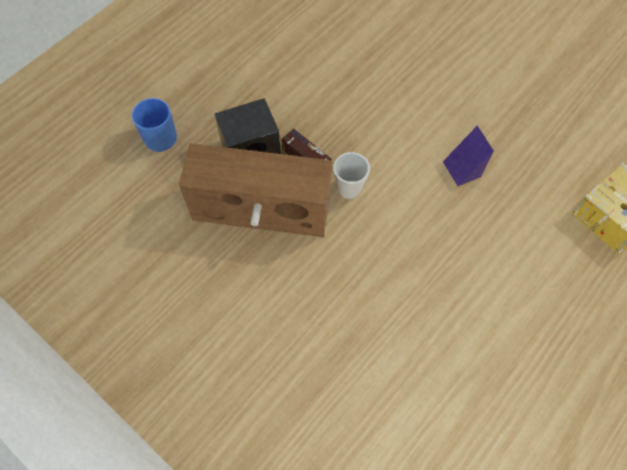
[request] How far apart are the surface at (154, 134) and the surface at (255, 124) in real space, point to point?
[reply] 13.3 cm
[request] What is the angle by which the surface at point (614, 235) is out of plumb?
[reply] 0 deg
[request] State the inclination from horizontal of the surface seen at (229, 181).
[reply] 0 deg
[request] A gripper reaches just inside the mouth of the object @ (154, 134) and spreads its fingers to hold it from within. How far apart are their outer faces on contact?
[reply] 4.6 cm
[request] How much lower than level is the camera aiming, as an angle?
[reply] 65 deg
